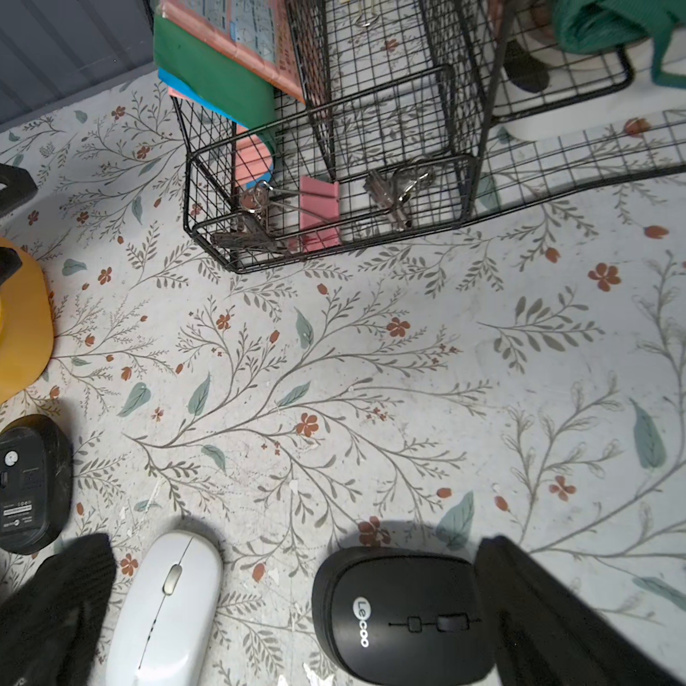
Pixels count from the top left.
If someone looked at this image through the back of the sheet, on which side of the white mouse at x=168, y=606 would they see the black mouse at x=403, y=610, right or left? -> Left
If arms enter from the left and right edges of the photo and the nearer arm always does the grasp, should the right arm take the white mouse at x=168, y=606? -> No
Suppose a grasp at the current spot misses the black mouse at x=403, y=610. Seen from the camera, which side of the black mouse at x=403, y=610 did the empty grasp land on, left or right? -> Left
